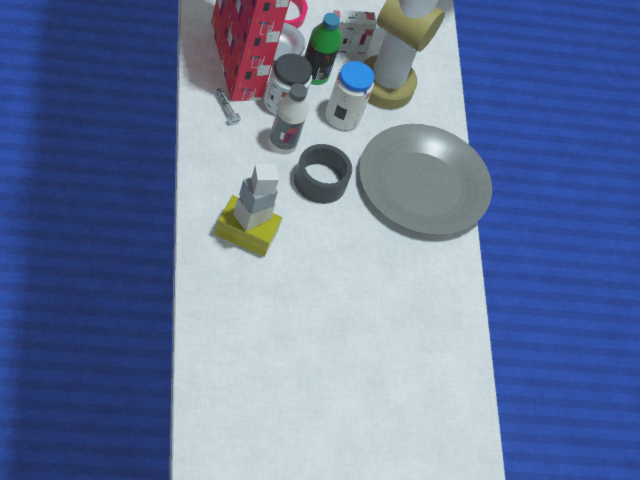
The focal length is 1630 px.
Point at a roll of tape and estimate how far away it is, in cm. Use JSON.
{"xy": [329, 160], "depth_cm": 287.5}
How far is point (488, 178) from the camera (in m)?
2.921
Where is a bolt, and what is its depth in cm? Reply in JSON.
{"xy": [228, 108], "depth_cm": 289.6}
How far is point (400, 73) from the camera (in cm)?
294.4
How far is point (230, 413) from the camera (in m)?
2.569
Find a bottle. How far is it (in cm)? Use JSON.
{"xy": [289, 121], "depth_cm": 280.8}
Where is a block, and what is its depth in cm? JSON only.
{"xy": [250, 237], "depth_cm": 272.4}
